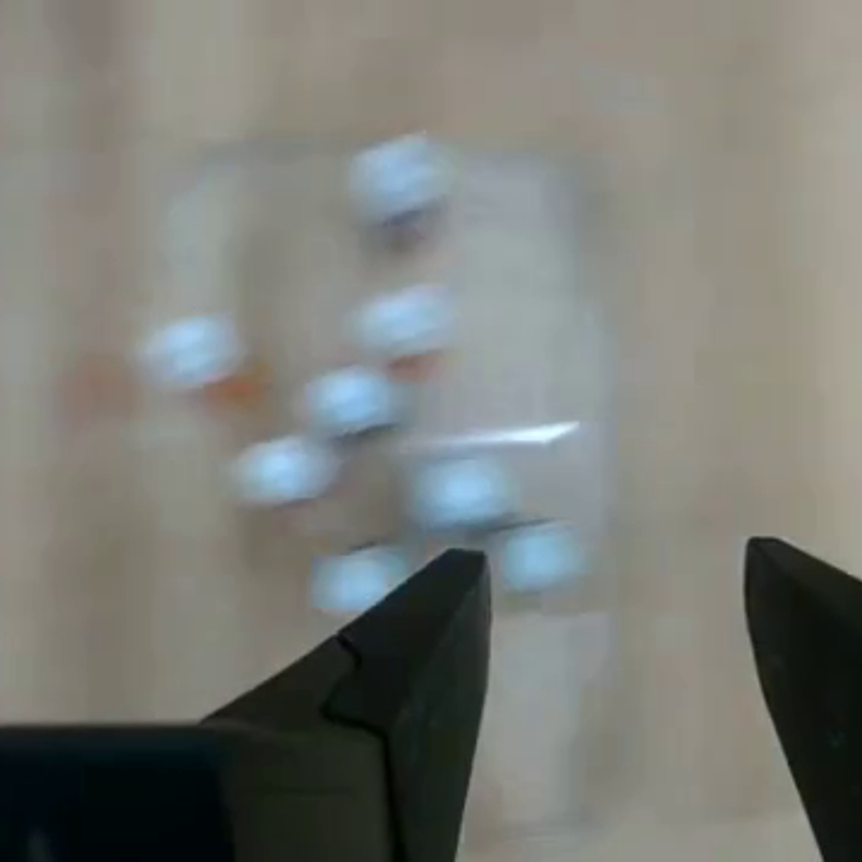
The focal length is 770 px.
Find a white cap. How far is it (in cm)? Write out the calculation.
Position in the image: (283, 468)
Endpoints: (233, 471), (336, 471)
Size in pixels = 336 - 233 = 103 px
Real size ≈ 3.1 cm
Distance from the camera = focal length * real size / size in pixels = 770 * 3.1 / 103 = 23.2 cm
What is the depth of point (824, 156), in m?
0.27
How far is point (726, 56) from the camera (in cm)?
27.2
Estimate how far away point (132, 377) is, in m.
0.23
